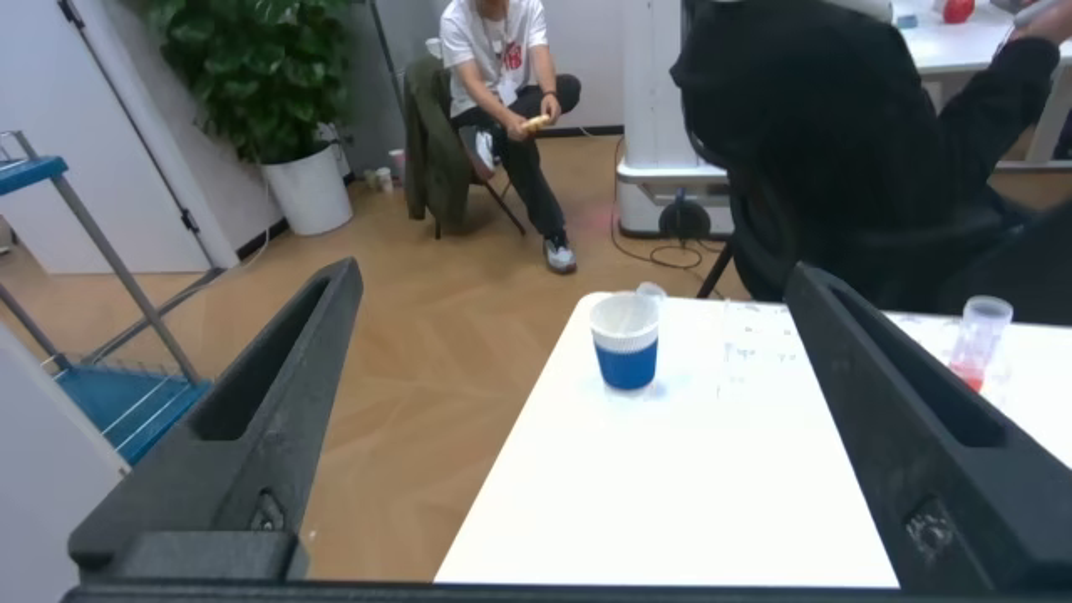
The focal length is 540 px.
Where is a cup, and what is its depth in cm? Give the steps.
Location: (627, 312)
Edges: (618, 389), (628, 294)
Span in the image = sqrt((628 - 618)^2 + (389 - 294)^2) = 96 px
Physical span ≈ 10.3 cm
Distance from the camera = focal length * physical span / span in the image = 540 * 10.3 / 96 = 57.9 cm
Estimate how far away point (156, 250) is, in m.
2.769
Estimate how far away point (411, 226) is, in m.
2.802
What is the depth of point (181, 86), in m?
2.449
